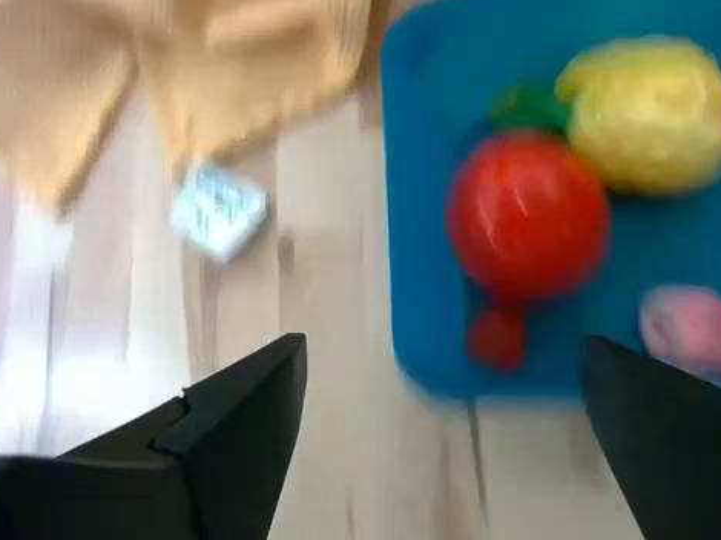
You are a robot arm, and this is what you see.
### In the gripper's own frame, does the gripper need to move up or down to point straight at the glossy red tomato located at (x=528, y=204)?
up

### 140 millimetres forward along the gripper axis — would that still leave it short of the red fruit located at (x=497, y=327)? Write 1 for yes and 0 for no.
0

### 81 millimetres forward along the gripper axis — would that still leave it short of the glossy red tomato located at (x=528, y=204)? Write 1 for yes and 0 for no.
0

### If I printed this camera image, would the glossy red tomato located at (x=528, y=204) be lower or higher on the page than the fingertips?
higher

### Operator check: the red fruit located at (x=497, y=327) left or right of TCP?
right

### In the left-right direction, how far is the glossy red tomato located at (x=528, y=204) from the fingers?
right by 31 millimetres

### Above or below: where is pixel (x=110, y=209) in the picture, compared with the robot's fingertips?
above

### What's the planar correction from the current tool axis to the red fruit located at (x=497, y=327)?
right by 26 millimetres / down by 27 millimetres

